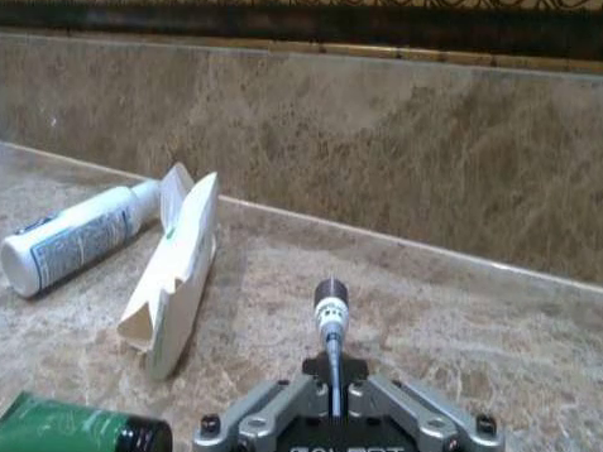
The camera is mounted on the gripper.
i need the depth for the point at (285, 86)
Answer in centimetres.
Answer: Close to 40.1cm.
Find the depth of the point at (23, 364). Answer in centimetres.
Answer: Around 26.9cm.
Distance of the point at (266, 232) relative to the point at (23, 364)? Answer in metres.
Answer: Just about 0.208m.
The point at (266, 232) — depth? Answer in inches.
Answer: Looks like 15.9in.
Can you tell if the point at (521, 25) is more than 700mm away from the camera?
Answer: nope
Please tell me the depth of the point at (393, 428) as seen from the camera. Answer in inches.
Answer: Roughly 5.5in.
